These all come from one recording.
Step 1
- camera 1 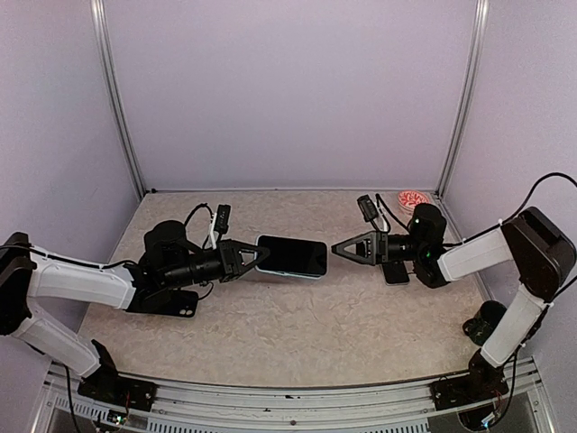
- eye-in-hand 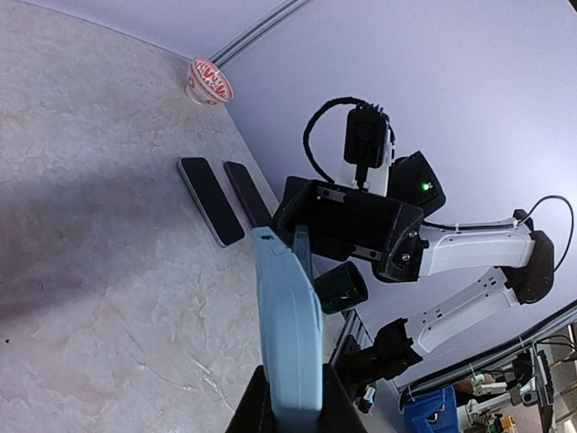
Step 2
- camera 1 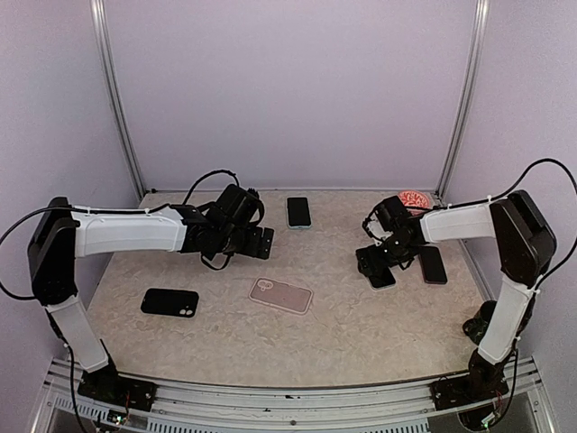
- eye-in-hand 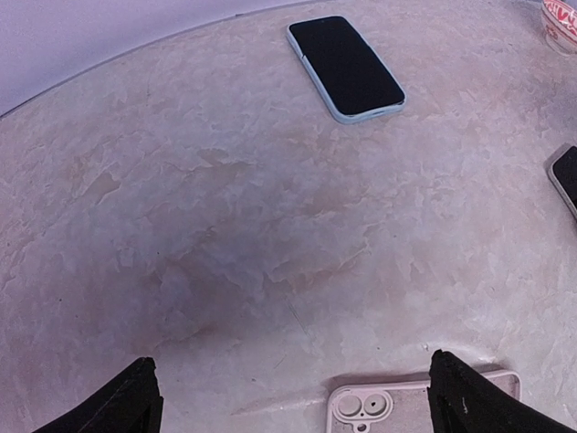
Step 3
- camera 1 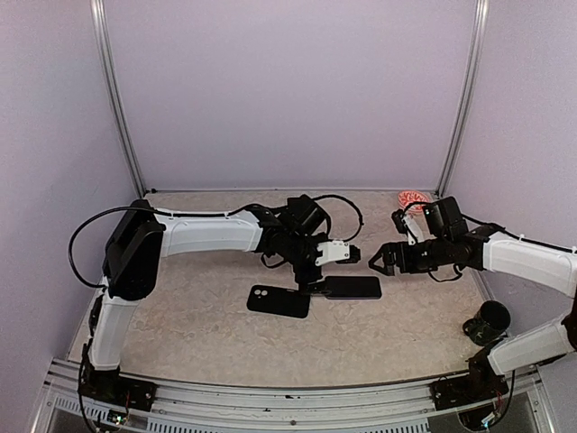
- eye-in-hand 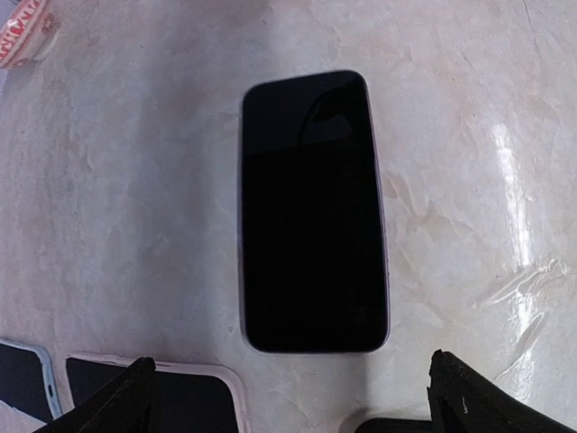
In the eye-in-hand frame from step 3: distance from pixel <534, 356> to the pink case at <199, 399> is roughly 180 mm
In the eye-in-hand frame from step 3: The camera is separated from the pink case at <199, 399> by 153 mm.
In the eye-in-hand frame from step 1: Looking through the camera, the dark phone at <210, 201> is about 468 mm away.
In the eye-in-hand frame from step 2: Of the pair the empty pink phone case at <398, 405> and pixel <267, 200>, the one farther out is pixel <267, 200>.
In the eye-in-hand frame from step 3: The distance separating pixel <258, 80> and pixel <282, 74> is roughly 15 mm.
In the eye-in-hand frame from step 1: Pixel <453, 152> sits 641 mm from the camera.
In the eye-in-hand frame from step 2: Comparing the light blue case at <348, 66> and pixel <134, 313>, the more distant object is the light blue case at <348, 66>.
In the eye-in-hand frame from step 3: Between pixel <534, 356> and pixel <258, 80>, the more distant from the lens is pixel <258, 80>.
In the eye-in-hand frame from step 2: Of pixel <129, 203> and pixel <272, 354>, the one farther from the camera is pixel <129, 203>.
